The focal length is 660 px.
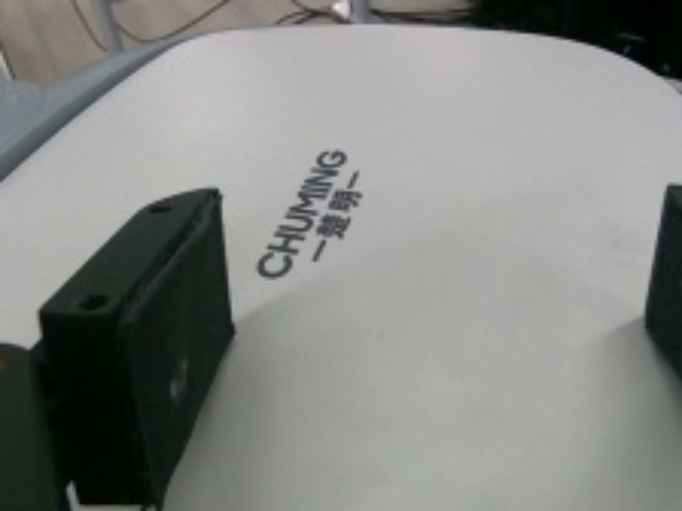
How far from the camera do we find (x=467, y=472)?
8.7 centimetres

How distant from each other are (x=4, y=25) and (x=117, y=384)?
2.457 meters

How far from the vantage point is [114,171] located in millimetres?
146

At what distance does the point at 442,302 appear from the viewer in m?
0.108

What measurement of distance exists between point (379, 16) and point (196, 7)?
0.621 m

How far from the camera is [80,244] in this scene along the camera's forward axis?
123 mm

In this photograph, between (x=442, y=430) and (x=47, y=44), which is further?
(x=47, y=44)

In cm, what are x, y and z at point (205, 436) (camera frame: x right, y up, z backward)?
(-1.8, -2.5, -9.3)

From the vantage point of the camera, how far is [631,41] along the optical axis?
1.487 m

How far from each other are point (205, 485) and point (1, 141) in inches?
4.07

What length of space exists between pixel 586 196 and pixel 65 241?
101 mm

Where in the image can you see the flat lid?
[439, 168]

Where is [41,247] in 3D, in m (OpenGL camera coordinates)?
(-0.053, 0.001, -0.123)

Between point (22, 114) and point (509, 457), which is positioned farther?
point (22, 114)

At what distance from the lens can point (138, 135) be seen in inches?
6.33

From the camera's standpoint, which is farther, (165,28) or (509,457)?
(165,28)

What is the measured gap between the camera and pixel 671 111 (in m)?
0.158

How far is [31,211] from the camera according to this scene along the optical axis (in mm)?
137
